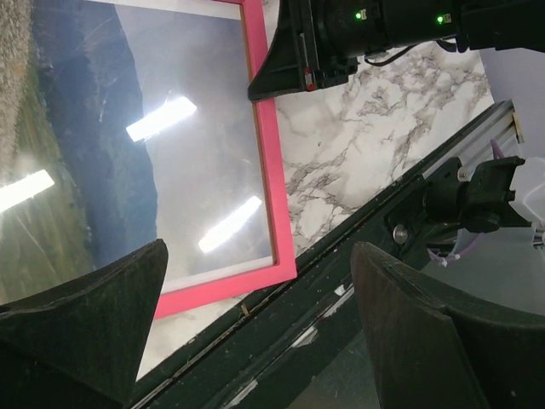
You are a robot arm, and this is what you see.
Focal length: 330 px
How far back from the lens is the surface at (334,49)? About 28.9 cm.
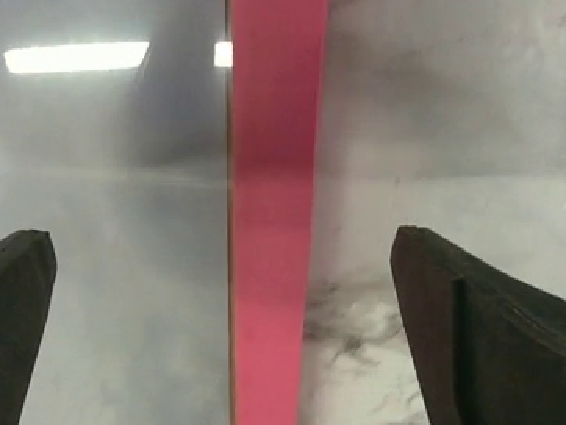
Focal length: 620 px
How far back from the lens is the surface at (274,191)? About 16.6 cm.
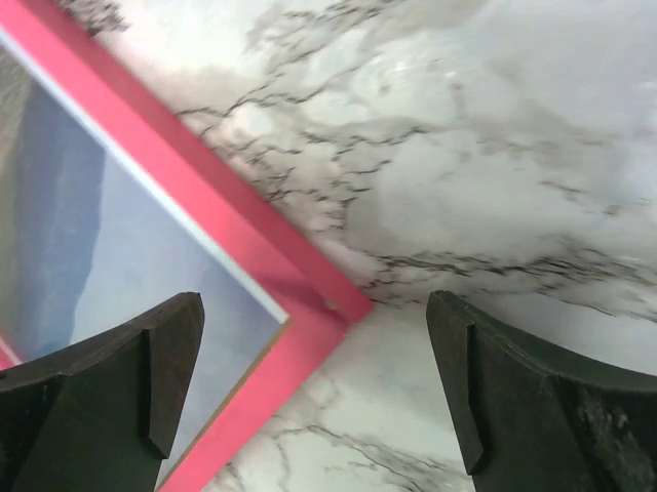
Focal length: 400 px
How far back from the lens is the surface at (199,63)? About 17.3 cm.
